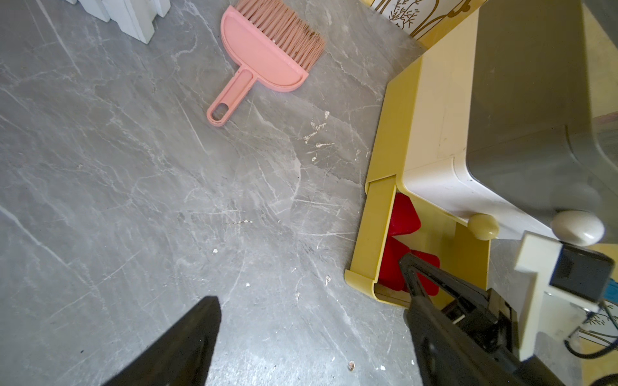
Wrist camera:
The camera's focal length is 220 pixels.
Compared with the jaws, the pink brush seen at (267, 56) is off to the left.
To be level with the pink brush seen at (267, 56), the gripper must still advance 260 millimeters.
